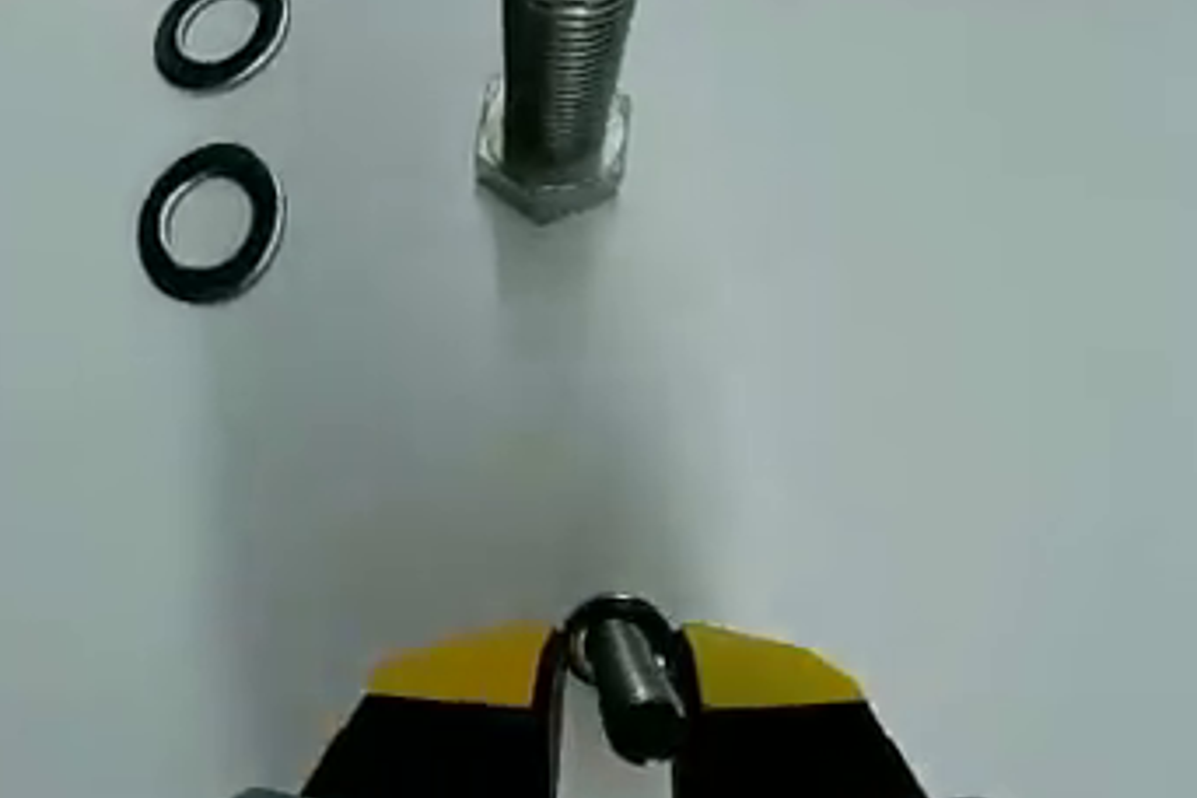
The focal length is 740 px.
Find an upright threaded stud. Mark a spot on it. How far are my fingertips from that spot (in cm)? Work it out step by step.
Where the fingertips would meet: at (648, 611), depth ≈ 12.8 cm
Upright threaded stud: at (565, 47), depth ≈ 10.2 cm
Ahead = object depth − fingertip depth = 10.2 − 12.8 = -2.6 cm
Right of the fingertips ≈ -1.4 cm
Down from the fingertips ≈ -9.3 cm
Total distance = √(ahead² + right² + down²) = √((-2.6)² + (-1.4)² + (-9.3)²) = 9.8 cm
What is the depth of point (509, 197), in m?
0.148
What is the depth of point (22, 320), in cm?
13.7
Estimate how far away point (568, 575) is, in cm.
13.5
